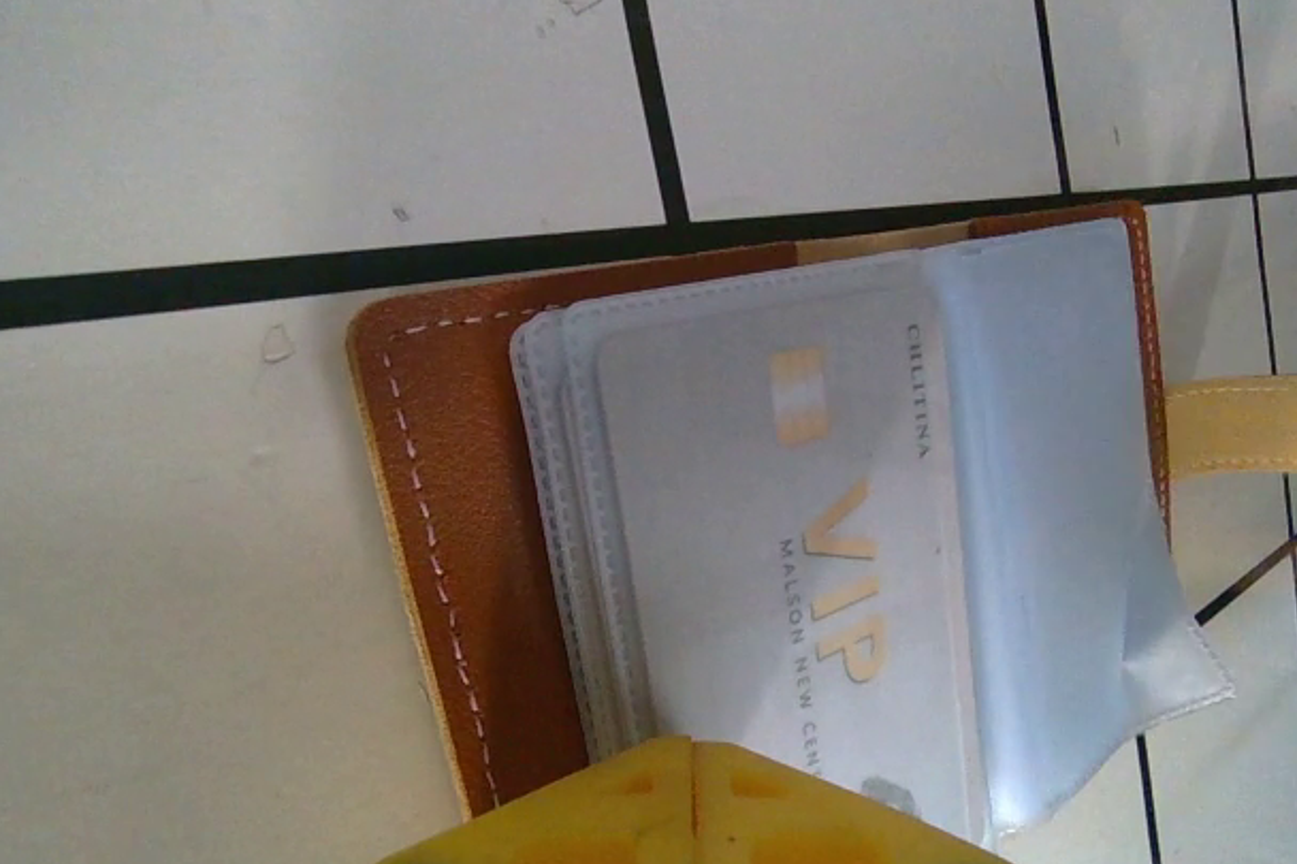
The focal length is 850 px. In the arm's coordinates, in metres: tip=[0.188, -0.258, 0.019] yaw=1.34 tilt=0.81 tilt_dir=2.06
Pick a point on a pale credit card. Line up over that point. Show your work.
Pale credit card: at (801, 581)
Spot straight below the gripper: (622, 761)
Gap right in the image: about 0.016 m
Gap up in the image: about 0.022 m
Image right, in the arm's axes = (cos(yaw), sin(yaw)) = (cos(1.34), sin(1.34)) = (0.229, 0.973)
Image up, in the arm's axes = (-sin(yaw), cos(yaw)) = (-0.973, 0.229)
Move = gap right * image right + gap up * image up = 0.016 * (0.229, 0.973) + 0.022 * (-0.973, 0.229) = (-0.018, 0.021) m
New position = tip + move = (0.188, -0.258) + (-0.018, 0.021) = (0.170, -0.237) m
Length of the move = sqrt((-0.018)^2 + 0.021^2) = 0.028 m
Lined up to begin with (within 0.02 m)? 0.028 >= 0.02, so no
